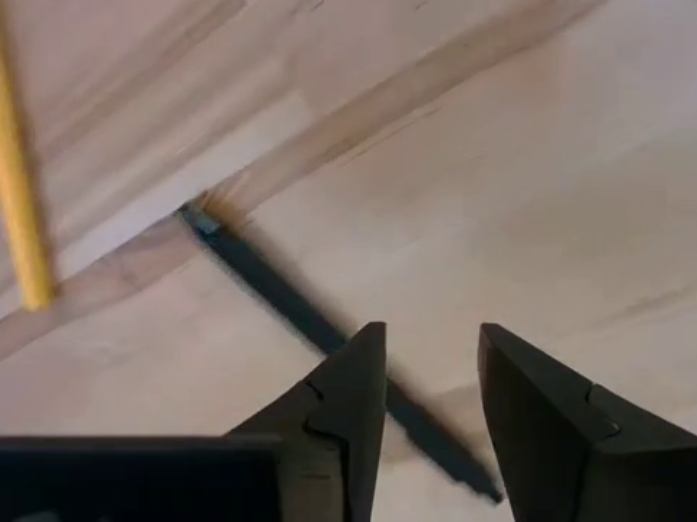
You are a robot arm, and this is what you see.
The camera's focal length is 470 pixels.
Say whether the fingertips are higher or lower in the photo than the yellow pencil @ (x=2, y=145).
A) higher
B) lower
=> B
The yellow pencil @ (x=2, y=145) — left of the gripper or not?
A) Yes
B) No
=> A
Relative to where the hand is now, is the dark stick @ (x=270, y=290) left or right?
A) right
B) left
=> B
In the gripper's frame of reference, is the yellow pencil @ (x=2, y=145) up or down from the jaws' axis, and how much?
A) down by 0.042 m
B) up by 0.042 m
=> B
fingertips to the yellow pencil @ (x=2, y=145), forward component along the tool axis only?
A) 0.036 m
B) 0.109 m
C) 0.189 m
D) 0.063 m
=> A
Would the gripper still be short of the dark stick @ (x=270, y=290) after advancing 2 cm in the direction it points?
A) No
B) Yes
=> B
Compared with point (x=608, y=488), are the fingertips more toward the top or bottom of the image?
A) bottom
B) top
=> B
